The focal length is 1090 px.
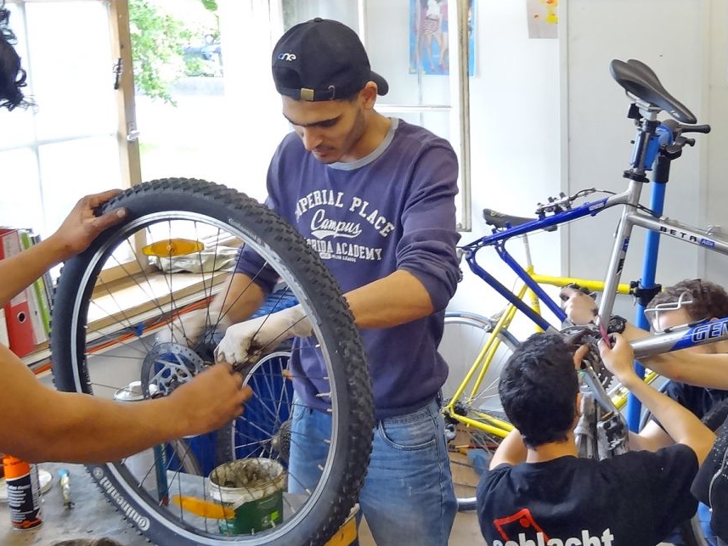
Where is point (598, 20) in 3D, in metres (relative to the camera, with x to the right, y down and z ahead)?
(0.75, -0.81, 3.47)

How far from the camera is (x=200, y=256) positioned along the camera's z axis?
274cm

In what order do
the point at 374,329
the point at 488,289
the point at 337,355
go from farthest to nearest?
the point at 488,289 → the point at 374,329 → the point at 337,355

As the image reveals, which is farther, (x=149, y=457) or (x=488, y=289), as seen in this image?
(x=488, y=289)

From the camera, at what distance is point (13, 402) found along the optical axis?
3.46 ft

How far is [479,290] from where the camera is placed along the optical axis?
13.7 ft

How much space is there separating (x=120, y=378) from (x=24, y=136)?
102 cm

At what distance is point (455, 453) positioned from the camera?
147 inches

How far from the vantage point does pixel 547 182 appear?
4.05 metres

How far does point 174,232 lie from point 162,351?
1278 mm

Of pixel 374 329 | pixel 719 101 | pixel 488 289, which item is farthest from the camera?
pixel 488 289

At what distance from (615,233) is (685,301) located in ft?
2.16

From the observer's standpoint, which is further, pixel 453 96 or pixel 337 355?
pixel 453 96

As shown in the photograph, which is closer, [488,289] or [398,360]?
[398,360]

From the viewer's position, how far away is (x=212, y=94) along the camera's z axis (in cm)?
400

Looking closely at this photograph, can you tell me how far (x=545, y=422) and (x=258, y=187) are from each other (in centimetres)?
236

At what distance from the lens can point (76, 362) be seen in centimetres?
183

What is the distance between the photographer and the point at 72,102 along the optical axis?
328 cm

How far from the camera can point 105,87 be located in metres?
3.34

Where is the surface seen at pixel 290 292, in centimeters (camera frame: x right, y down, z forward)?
(-10, 3, 160)

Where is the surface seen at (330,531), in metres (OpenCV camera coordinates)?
(-0.05, 0.35, 1.49)

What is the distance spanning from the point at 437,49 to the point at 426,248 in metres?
2.37

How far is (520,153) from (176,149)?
1.25 meters
